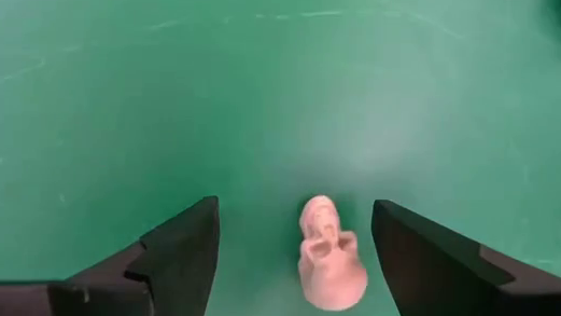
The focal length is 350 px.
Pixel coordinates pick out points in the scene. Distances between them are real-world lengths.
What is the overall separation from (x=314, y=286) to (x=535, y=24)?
0.125 m

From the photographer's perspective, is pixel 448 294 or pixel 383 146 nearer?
pixel 448 294

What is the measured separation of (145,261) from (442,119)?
0.343ft

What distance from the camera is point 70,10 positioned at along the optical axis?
9.8 centimetres

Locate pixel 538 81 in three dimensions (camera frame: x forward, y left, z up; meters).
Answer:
(0.130, -0.095, 0.028)

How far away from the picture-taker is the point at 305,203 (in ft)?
0.365

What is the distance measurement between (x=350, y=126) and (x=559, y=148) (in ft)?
0.270

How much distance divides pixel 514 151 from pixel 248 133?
96mm

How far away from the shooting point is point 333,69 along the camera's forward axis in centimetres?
11.5

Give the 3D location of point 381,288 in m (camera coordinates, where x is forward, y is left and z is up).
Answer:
(0.115, -0.033, -0.042)

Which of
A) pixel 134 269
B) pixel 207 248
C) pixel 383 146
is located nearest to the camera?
pixel 134 269

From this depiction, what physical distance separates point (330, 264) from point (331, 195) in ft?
0.072

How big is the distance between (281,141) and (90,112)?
0.187ft

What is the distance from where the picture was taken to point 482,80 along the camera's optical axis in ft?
0.412

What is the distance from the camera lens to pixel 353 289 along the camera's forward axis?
10.3cm

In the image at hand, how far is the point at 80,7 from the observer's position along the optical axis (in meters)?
0.099

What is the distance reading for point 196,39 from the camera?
4.16 inches

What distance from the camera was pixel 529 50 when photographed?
13.0 cm

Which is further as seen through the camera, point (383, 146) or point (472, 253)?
point (383, 146)

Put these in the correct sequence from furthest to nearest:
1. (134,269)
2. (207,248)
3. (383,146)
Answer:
(383,146) → (207,248) → (134,269)

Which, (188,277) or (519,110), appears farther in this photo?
(519,110)

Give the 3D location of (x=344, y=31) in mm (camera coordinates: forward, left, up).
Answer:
(116, -21, 42)

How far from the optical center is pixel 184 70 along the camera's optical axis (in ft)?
0.343
